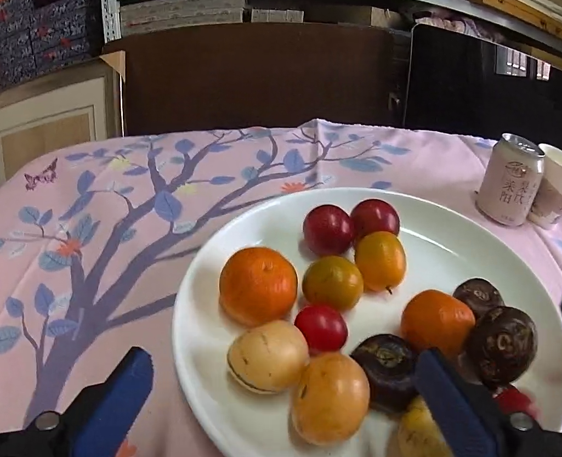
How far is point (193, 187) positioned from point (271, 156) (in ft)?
0.342

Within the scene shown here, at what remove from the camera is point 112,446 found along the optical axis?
0.229 feet

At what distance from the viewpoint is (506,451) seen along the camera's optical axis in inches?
2.09

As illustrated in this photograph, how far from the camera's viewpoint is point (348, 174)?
373 millimetres

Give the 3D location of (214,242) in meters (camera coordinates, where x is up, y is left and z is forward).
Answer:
(-0.009, 0.045, 0.226)

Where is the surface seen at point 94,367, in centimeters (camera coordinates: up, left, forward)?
(-8.6, 12.0, 17.7)

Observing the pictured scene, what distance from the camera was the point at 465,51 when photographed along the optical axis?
32.21 inches

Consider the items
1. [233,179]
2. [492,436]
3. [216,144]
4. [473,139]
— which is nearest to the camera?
[492,436]

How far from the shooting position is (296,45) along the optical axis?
91.0 cm

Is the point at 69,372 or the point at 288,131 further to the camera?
the point at 288,131

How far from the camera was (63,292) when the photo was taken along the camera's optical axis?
0.226m

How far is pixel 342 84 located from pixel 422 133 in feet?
1.829

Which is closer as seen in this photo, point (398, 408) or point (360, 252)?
point (398, 408)

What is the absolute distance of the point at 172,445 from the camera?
143mm

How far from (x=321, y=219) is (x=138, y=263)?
0.146 meters

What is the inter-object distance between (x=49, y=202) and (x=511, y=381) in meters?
0.464

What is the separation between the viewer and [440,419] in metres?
0.082

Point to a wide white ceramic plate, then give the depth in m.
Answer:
(202, 364), 0.157 m
